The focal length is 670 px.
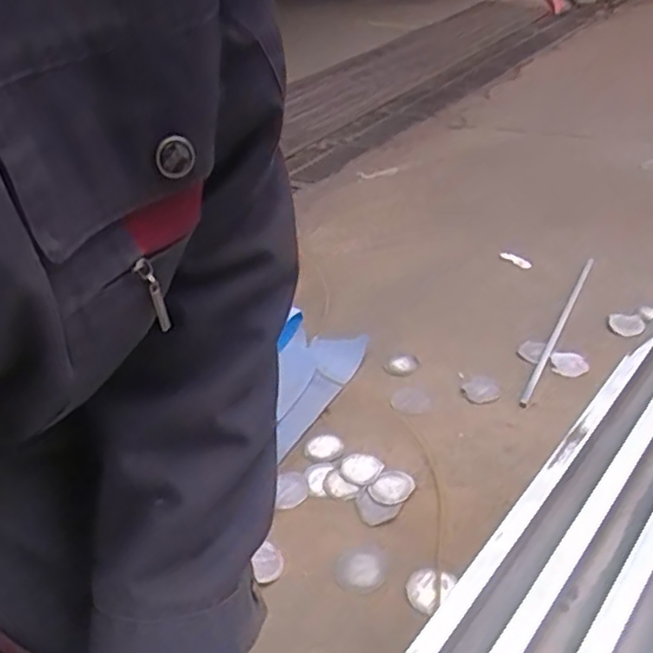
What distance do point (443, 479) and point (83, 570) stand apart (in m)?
1.29

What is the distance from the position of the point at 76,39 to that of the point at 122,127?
31 mm

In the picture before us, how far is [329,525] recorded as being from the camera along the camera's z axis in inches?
59.69

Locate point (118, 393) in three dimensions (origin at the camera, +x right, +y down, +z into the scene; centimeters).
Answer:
(-11.5, 3.7, 36.7)

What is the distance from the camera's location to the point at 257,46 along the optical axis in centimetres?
32.1

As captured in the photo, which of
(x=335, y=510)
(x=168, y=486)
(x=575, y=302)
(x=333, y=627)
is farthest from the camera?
(x=575, y=302)

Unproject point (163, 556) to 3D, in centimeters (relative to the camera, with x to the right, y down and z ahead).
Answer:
(-9.0, 12.7, 36.6)

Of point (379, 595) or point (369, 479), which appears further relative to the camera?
point (369, 479)

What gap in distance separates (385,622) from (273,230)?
1148mm

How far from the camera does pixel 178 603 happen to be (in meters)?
0.36

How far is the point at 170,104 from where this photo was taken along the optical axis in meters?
0.24

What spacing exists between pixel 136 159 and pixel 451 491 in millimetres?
1428

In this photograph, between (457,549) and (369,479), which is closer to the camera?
(457,549)

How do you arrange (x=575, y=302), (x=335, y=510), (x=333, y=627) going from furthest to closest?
(x=575, y=302) → (x=335, y=510) → (x=333, y=627)

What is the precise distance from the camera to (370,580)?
54.85 inches

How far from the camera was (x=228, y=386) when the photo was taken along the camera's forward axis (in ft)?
1.23

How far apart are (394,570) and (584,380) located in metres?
0.79

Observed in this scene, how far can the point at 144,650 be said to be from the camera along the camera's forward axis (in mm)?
363

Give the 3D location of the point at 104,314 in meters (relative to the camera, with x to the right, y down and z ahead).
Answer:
(-0.082, -0.005, 0.247)

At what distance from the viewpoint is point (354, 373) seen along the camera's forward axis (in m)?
1.91

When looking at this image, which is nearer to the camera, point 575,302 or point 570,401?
point 570,401

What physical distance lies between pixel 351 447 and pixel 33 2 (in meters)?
1.55

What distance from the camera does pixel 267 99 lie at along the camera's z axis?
13.04 inches
